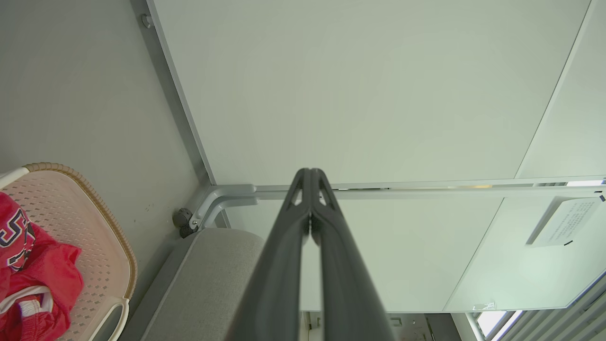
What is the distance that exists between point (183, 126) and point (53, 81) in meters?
0.432

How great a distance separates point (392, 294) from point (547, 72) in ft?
4.087

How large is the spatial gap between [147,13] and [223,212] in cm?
74.6

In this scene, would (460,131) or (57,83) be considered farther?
(460,131)

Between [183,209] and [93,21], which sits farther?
[183,209]

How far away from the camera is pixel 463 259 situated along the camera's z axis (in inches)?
43.69

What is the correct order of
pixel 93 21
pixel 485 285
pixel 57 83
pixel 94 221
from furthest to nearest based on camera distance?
pixel 485 285
pixel 93 21
pixel 57 83
pixel 94 221

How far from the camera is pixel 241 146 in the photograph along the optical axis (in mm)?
825

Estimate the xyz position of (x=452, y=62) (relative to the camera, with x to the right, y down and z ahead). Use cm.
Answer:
(41.5, -27.9, 63.2)

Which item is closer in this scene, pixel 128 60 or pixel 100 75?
pixel 100 75

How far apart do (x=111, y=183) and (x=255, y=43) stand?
518mm

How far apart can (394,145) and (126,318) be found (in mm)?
812

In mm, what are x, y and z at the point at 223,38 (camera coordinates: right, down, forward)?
(-222, -345, 634)

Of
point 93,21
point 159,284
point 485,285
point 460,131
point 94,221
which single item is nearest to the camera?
point 94,221

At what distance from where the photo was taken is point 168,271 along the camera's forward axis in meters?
0.630

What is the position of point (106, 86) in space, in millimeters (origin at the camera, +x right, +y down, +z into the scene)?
(-478, -186, 543)

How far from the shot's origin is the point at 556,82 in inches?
25.01

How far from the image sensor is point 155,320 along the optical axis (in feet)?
1.675

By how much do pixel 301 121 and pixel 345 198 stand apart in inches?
14.63

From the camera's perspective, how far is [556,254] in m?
1.068

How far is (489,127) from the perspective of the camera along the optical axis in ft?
2.396

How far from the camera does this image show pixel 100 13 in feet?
1.699

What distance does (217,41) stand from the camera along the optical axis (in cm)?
63.9
